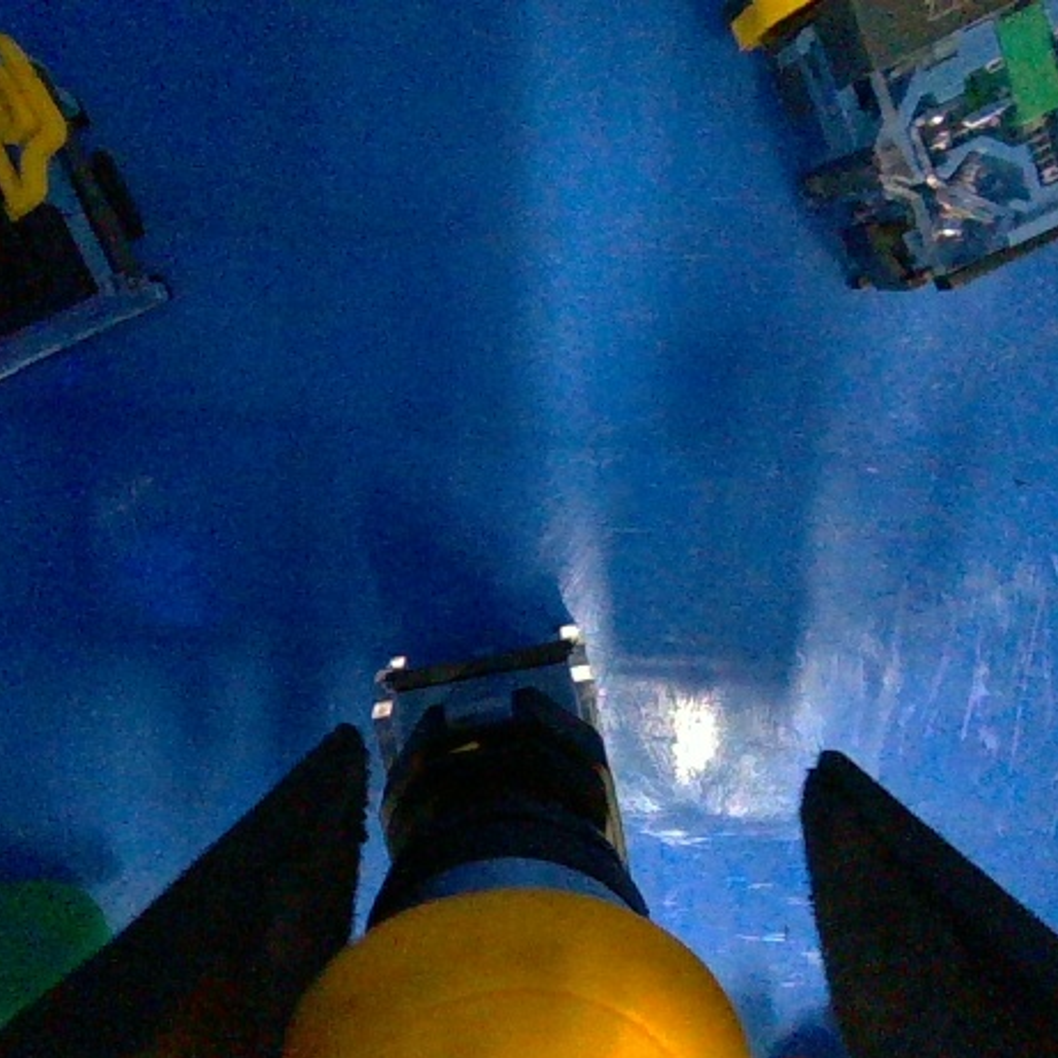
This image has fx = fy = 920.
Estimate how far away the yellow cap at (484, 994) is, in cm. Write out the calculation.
True size ≈ 3.1 cm
Edges: (308, 994), (724, 994)
Size in pixels = 724 - 308 = 416 px
Distance = focal length · true size / size in pixels = 920 · 3.1 / 416 = 6.9 cm
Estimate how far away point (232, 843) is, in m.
0.080
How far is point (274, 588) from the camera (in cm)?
13.6
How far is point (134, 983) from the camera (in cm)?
6.4
